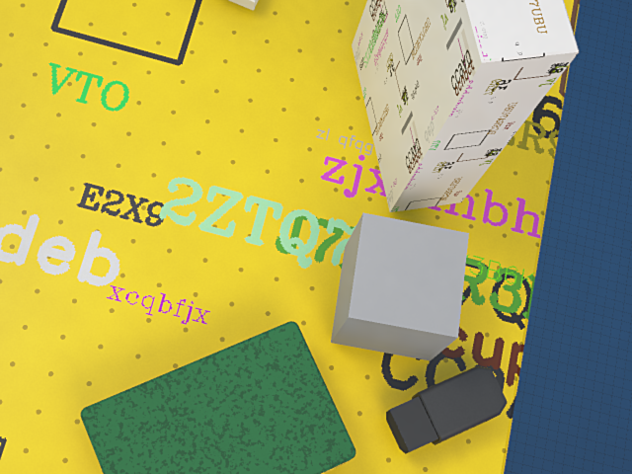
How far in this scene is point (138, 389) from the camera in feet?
1.465

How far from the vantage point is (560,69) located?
15.38 inches

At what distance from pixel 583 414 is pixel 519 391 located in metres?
0.088

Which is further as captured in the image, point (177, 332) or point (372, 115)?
point (372, 115)

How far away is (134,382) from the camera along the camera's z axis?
0.474m

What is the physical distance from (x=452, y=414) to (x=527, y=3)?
191 millimetres

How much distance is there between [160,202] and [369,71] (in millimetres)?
123

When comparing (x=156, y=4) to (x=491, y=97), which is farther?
(x=156, y=4)

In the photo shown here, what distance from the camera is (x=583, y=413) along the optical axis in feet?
4.422

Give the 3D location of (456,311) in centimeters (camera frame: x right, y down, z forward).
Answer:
(6.2, 3.3, 45.5)

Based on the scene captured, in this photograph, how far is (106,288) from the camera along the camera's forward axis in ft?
1.594

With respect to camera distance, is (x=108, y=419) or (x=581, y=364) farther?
(x=581, y=364)

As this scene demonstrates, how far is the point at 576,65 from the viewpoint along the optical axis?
1517mm

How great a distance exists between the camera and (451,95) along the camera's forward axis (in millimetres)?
406

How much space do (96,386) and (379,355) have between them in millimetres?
133

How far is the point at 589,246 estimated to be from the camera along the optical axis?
1.426 m

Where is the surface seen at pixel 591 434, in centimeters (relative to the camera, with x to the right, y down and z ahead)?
(35.6, 25.6, 134.0)
